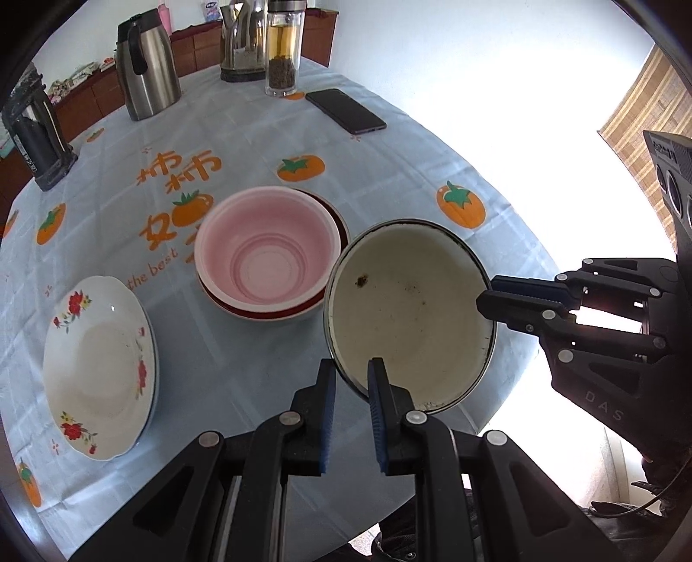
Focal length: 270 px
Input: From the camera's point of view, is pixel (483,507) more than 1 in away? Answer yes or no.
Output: yes
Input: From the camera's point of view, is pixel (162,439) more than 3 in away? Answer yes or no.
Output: yes
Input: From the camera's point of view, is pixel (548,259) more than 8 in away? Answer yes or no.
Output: yes
